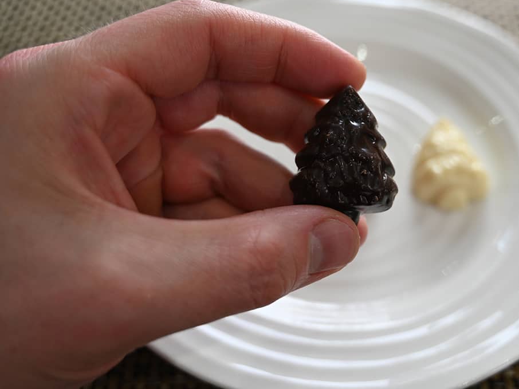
Camera-to-tree-shaped chocolate at (344, 160) range?
I'd say 198 millimeters.
Do you know how wide the white chocolate piece at (448, 169) is?
Best guess: 25 millimeters.
Estimate the tree-shaped chocolate at (344, 160)'s real width, not how big it looks in the image.
It's about 24 millimeters across.
Along its longest axis, how long is the tree-shaped chocolate at (344, 160)?
About 35 millimeters, I think.
What's the length of the vector from the tree-shaped chocolate at (344, 160) to the white chocolate piece at (448, 169)?
Estimated: 75 millimeters.
